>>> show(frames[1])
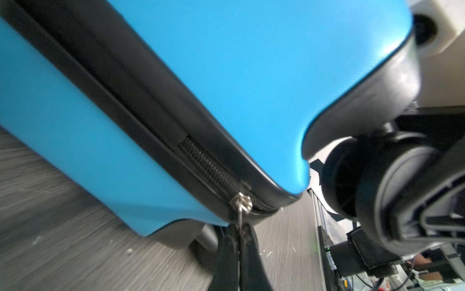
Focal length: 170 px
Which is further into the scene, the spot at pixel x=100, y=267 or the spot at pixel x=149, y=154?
spot at pixel x=100, y=267

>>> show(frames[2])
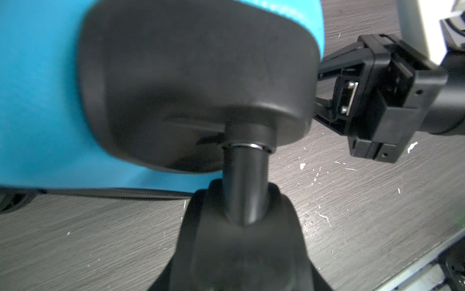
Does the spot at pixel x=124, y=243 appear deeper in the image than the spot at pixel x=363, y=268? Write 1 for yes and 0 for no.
0

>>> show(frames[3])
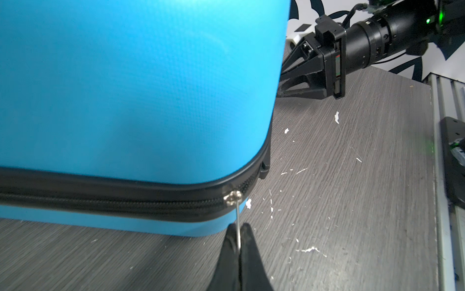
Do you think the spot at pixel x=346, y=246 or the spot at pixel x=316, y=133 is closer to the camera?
spot at pixel x=346, y=246

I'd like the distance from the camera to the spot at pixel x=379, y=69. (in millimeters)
438

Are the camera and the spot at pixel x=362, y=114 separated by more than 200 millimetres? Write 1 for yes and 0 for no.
1

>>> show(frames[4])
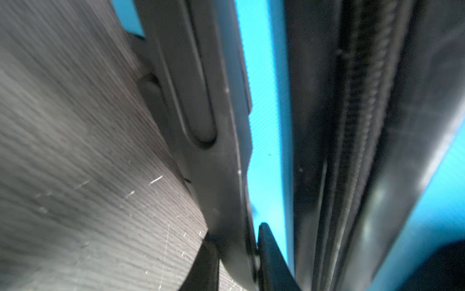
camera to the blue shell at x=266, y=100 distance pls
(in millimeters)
64

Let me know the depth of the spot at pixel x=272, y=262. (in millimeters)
66

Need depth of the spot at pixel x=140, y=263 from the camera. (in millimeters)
117

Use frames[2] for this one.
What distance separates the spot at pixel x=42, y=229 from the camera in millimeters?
200

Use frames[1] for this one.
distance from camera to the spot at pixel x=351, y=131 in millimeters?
77

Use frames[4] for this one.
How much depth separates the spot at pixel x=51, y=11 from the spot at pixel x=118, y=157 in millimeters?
28

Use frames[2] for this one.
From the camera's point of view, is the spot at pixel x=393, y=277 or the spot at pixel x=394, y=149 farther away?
spot at pixel x=393, y=277

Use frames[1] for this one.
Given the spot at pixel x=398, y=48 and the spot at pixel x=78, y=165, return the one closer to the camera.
spot at pixel x=398, y=48

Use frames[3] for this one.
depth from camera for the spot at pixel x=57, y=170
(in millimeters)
90

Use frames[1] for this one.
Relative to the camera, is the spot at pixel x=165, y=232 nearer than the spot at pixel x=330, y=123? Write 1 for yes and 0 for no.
0

